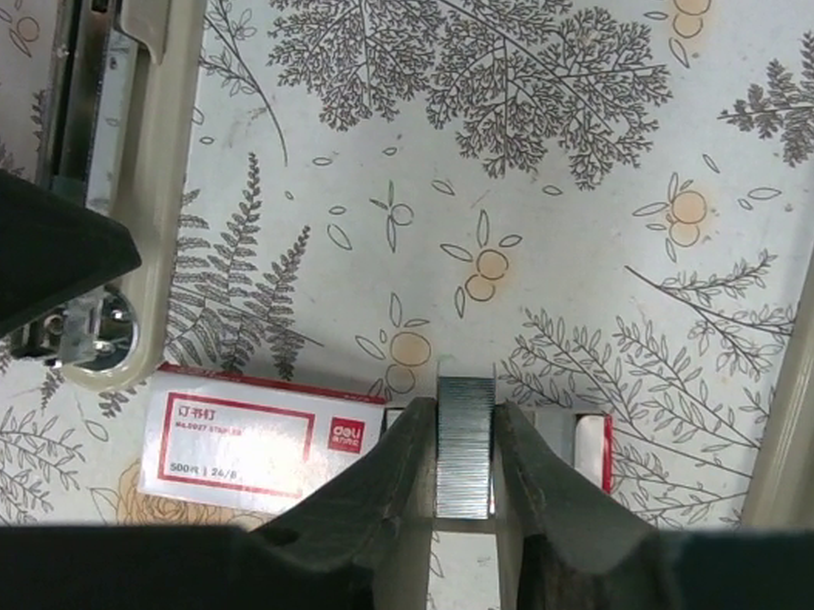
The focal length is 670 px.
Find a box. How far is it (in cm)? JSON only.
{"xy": [250, 439], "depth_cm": 20.1}
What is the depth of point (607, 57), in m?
0.194
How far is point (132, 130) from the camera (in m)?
0.197
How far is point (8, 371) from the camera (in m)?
0.221
